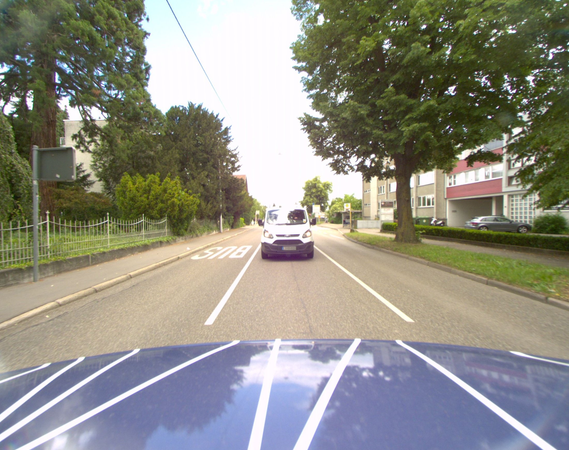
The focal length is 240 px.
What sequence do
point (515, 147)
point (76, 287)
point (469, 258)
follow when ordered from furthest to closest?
point (515, 147) → point (469, 258) → point (76, 287)

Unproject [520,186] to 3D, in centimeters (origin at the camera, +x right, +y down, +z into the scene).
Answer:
(977, -162, 1005)

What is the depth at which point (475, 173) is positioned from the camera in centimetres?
2692

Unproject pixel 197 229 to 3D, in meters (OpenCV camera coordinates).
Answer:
(-6.57, 0.36, 17.50)

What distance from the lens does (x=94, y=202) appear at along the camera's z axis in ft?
49.9

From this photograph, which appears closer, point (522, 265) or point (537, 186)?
point (522, 265)

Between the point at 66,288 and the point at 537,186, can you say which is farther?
the point at 537,186

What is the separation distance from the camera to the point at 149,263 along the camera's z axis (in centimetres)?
854

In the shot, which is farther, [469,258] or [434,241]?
[434,241]

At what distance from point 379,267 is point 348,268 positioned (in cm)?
111

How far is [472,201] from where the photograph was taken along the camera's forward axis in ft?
102

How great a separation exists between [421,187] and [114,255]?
3834 cm

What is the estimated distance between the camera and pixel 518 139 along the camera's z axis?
939 cm

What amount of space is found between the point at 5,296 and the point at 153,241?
21.5ft

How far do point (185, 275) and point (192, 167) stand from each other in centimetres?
1392

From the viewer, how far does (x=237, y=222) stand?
32.9 metres

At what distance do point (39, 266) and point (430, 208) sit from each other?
38.6 m

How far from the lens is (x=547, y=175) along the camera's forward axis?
311 inches

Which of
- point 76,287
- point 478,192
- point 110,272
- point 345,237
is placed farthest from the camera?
point 478,192

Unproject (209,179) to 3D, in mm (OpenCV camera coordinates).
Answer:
(-7224, -4303, 22098)

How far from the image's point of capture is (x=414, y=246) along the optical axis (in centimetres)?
1072

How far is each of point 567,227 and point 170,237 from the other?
28.5m

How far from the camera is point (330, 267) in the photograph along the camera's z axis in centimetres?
778
